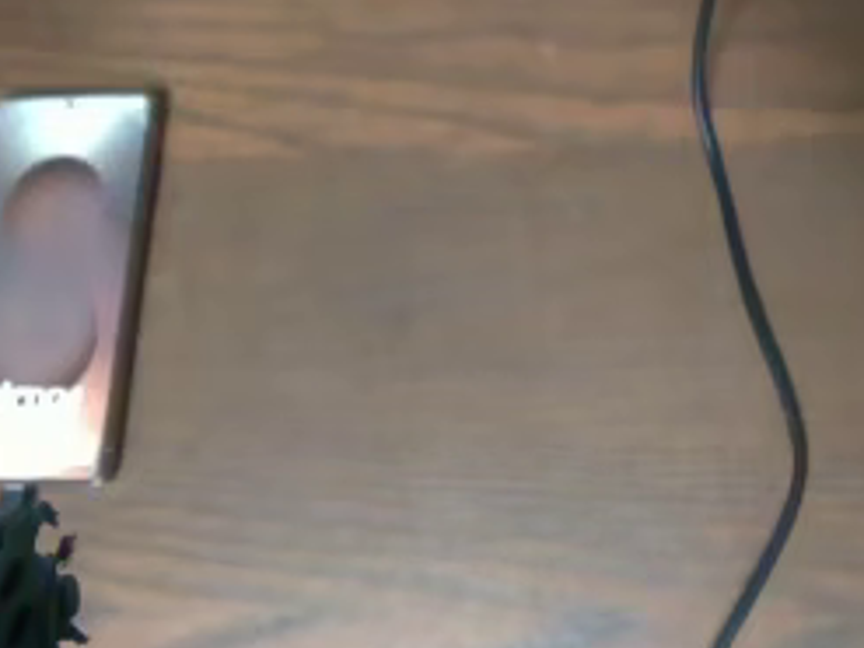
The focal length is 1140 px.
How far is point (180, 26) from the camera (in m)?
0.503
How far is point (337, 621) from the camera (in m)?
0.418
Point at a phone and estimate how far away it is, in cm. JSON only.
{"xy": [26, 425], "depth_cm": 44.4}
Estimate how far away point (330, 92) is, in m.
0.485
